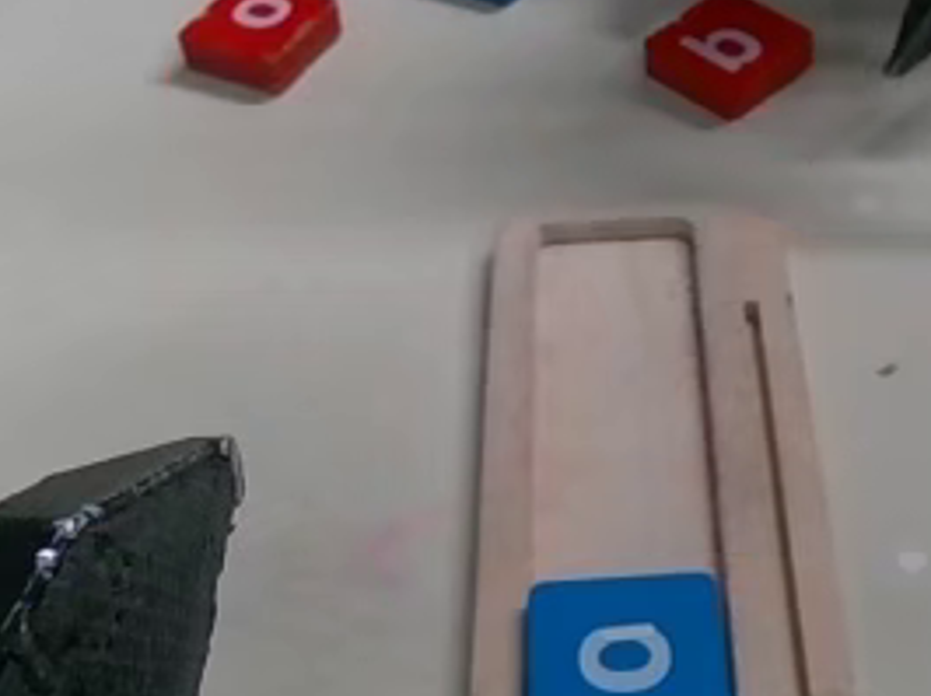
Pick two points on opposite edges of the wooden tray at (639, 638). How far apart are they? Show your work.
Actual size ≈ 6.0 cm
Opposite edges: (474, 638), (845, 638)
Apparent size = 845 - 474 = 371 px
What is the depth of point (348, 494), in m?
0.25
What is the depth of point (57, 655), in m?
0.07
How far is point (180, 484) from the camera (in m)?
0.09
